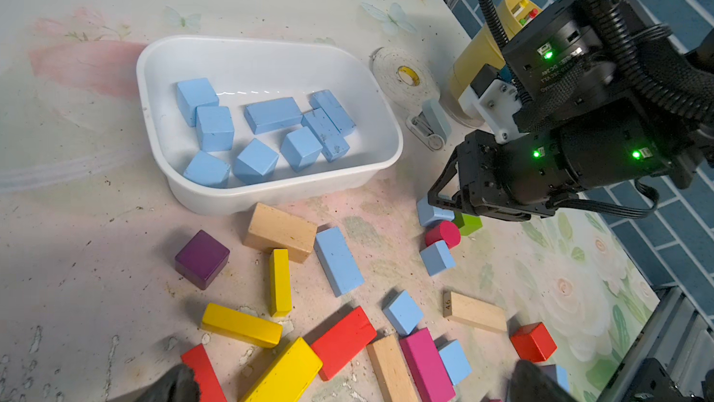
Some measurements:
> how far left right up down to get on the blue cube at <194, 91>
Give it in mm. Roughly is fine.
left 155mm, then up 20mm
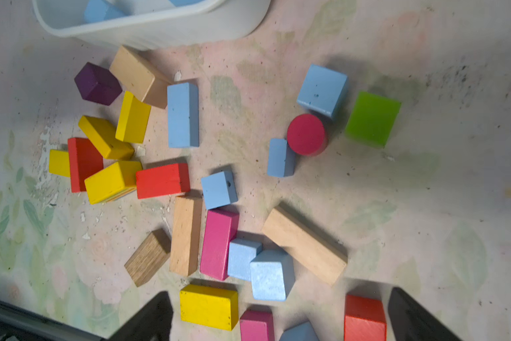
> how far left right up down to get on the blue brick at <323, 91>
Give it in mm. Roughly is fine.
right 36mm, then up 62mm
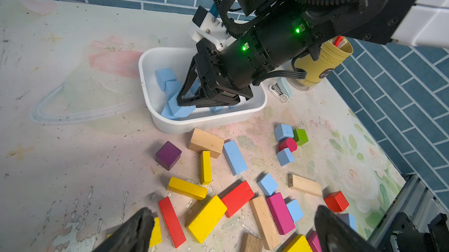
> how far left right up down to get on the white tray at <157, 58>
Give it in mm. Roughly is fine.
left 146mm, then up 32mm
